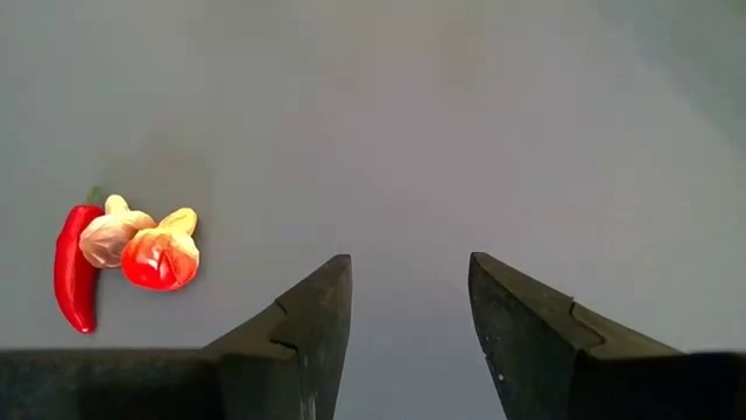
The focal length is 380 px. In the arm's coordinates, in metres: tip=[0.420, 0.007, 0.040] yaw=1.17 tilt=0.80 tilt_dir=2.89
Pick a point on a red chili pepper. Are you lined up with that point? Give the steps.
Red chili pepper: at (76, 272)
Going straight down, the gripper lands at: (417, 301)
Error right in the image ≈ -0.136 m
Error up in the image ≈ 0.012 m
Image right, in the arm's axes = (cos(yaw), sin(yaw)) = (cos(1.17), sin(1.17)) = (0.390, 0.921)
Image up, in the arm's axes = (-sin(yaw), cos(yaw)) = (-0.921, 0.390)
Move = error right × image right + error up × image up = -0.136 × (0.390, 0.921) + 0.012 × (-0.921, 0.390) = (-0.064, -0.121) m
Goal = tip + move = (0.420, 0.007) + (-0.064, -0.121) = (0.356, -0.114) m
Distance to move = √((-0.064)² + (-0.121)²) = 0.137 m
Lined up (within 0.02 m)? 0.137 ≥ 0.02, so no
